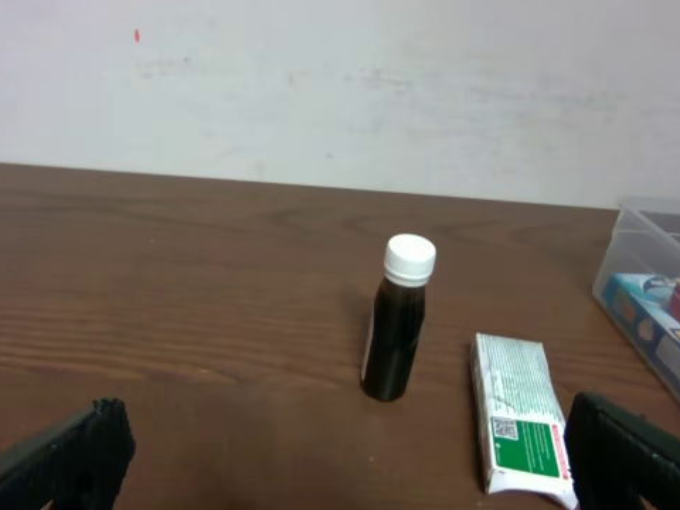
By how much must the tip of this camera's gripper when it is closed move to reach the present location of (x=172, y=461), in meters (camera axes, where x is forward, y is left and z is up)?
(0.166, 0.095, -0.084)

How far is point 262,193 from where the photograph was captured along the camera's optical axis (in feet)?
1.912

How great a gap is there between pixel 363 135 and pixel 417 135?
6.8cm

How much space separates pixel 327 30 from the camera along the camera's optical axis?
20.28 inches

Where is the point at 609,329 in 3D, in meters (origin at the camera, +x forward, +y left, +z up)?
(0.408, -0.241, -0.066)

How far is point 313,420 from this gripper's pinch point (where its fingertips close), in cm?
21.4

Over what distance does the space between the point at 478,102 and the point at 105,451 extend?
0.567 meters

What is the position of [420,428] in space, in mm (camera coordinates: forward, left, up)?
(297, -52, -112)

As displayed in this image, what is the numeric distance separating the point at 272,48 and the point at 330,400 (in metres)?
0.402

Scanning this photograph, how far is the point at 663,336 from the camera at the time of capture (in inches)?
13.89

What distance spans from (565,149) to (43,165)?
67.9cm

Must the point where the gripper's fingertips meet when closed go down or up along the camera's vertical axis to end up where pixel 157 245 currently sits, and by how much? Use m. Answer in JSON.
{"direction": "up", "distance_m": 0.043}

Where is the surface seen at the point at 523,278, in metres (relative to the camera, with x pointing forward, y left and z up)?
(0.468, -0.186, -0.024)

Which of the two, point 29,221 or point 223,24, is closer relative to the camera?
point 29,221

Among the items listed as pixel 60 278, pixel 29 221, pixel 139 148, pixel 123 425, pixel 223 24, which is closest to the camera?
pixel 123 425

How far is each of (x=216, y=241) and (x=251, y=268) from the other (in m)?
0.061

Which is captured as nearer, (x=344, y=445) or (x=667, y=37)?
(x=344, y=445)

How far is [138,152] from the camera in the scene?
1.911ft

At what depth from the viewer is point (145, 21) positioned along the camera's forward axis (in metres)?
0.507

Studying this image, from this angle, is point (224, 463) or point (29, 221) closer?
point (224, 463)

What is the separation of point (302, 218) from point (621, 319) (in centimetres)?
33.3

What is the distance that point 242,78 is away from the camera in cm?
53.9

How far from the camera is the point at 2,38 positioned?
0.512m

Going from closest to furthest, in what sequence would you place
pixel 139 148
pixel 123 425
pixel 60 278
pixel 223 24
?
pixel 123 425, pixel 60 278, pixel 223 24, pixel 139 148

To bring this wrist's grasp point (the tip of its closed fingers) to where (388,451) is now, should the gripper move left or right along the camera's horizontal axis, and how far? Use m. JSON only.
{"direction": "right", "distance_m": 0.031}

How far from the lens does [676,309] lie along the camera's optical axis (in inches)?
13.44

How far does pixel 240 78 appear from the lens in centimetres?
53.9
